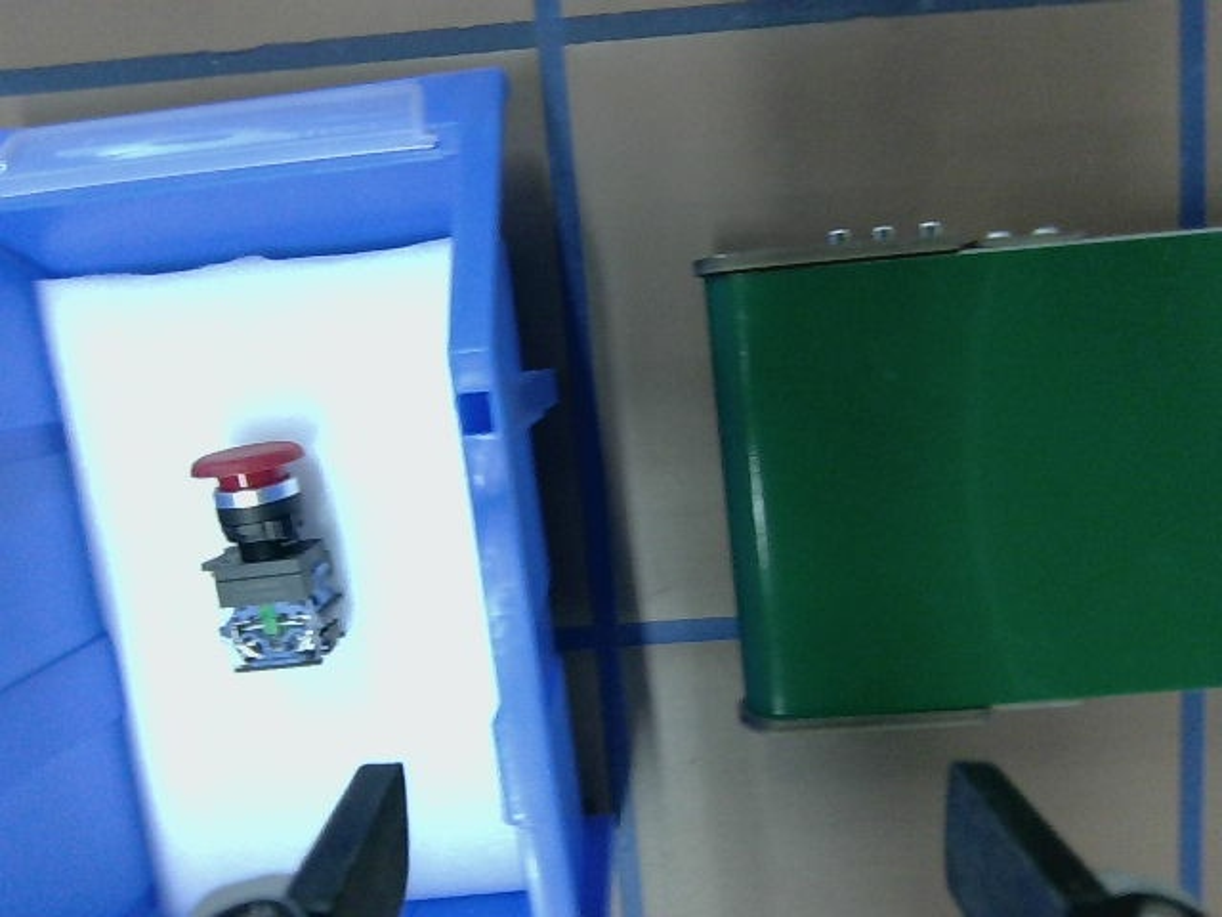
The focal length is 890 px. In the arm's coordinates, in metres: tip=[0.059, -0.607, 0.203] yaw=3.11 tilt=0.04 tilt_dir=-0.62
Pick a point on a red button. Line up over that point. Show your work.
Red button: at (252, 467)
Going straight down, the gripper lands at: (666, 557)
Gap right in the image ≈ -0.140 m
Gap up in the image ≈ 0.045 m
Image right, in the arm's axes = (cos(yaw), sin(yaw)) = (cos(3.11), sin(3.11)) = (-1.000, 0.032)
Image up, in the arm's axes = (-sin(yaw), cos(yaw)) = (-0.032, -1.000)
Move = gap right · image right + gap up · image up = -0.140 · (-1.000, 0.032) + 0.045 · (-0.032, -1.000) = (0.139, -0.049) m
New position = tip + move = (0.059, -0.607) + (0.139, -0.049) = (0.198, -0.656) m
Distance to move = √(0.139² + (-0.049)²) = 0.147 m
Lined up before moving (within 0.02 m)? 0.147 ≥ 0.02, so no
